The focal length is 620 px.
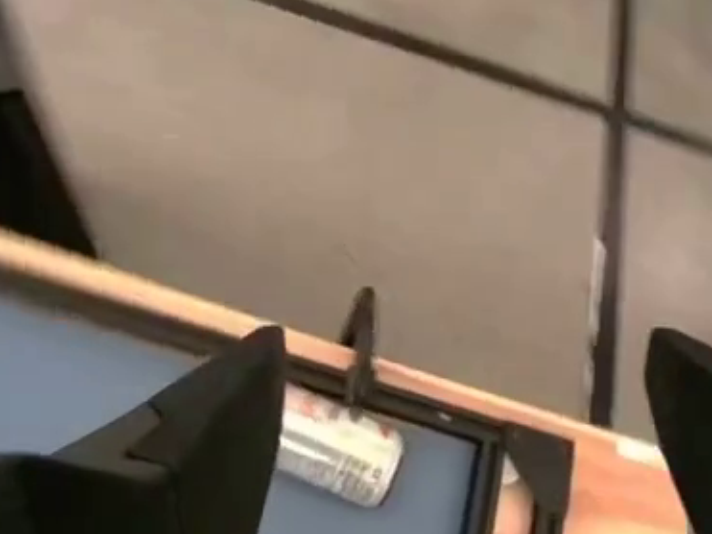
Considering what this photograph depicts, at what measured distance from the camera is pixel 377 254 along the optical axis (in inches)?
54.87

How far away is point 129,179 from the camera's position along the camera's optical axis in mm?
1372

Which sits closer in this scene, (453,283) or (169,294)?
(169,294)

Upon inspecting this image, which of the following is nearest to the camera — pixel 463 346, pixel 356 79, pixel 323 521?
pixel 323 521

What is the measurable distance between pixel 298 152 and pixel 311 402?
1118 millimetres

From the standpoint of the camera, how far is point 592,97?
68.95 inches

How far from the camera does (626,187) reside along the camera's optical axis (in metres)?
1.62

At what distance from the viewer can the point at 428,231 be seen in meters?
1.45

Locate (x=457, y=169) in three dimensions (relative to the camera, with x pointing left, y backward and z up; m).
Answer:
(-0.261, -1.545, 0.246)

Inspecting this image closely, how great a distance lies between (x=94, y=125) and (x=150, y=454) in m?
1.50

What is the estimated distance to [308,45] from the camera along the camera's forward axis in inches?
64.67

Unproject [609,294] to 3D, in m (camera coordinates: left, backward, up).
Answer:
(-0.617, -1.451, -0.068)

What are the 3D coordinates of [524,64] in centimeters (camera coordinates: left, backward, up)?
(-50.0, -176.4, 59.7)

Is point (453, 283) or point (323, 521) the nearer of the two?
point (323, 521)

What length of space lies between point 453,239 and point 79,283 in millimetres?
1066

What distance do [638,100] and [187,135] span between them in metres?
1.29

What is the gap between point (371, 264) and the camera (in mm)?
1382

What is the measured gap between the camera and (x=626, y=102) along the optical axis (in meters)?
1.76

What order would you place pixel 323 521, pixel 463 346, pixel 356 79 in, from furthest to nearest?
pixel 356 79, pixel 463 346, pixel 323 521

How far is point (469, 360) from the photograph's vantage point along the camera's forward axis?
51.78 inches

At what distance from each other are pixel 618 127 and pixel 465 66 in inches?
18.88

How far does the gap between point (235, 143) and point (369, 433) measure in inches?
45.37

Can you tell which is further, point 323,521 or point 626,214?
point 626,214
